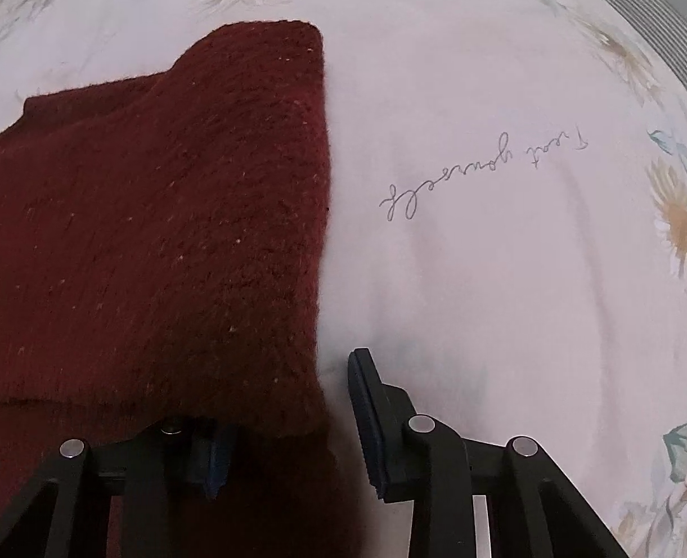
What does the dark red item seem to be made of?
It seems to be made of a soft, fuzzy fabric.
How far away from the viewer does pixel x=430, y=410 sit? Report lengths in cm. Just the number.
11.7
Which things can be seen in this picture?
A dark red folded cloth item, a pale sheet with flowers and writing printed on it, a bit of striped material in a corner, and black gripper fingers are in view.
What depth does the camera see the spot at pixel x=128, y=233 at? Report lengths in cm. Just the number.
10.6
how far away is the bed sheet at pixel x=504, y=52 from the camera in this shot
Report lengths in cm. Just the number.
17.1
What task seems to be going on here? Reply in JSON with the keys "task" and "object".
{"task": "folding or handling cloth", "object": "dark red fuzzy fabric item"}
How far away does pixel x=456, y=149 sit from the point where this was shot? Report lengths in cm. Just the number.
14.7
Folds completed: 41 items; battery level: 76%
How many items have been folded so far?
So far, 41 items have been folded.
